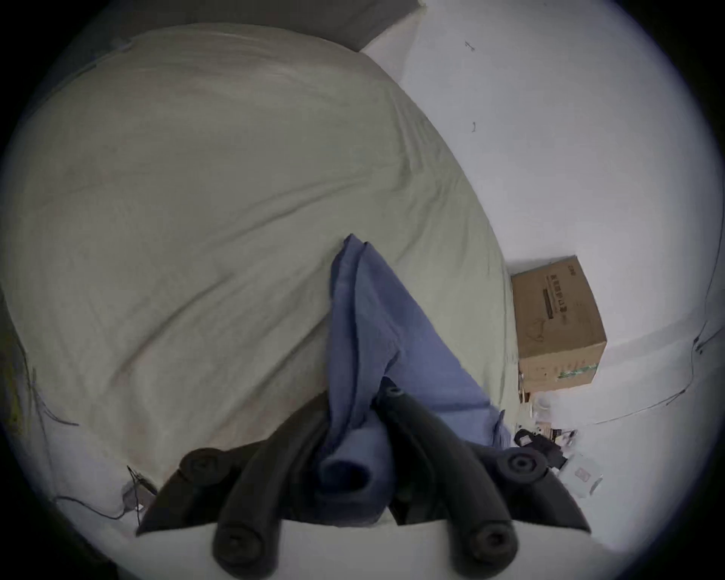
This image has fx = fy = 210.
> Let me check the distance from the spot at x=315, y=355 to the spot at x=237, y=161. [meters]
Approx. 0.141 meters.
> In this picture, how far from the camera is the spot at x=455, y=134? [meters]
Approx. 0.751 meters.
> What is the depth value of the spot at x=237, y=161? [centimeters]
Approx. 11.4 centimeters.
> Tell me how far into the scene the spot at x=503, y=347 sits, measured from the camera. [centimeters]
Approx. 54.7 centimeters.
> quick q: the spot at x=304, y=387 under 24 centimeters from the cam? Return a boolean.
True
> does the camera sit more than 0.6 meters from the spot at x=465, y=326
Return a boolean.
False
